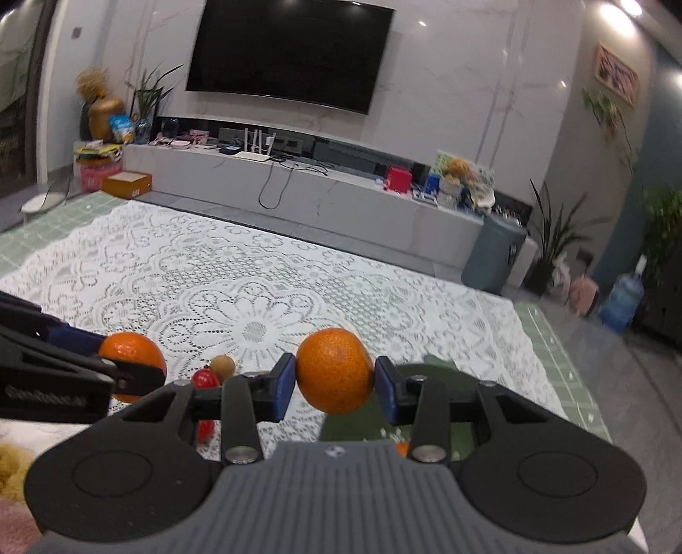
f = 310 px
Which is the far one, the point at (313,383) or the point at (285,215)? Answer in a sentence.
The point at (285,215) is more distant.
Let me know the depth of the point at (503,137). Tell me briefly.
About 5.3 feet.
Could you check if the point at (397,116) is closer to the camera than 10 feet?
yes
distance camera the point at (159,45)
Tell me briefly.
Looks like 5.0 feet.
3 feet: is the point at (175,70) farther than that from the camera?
yes
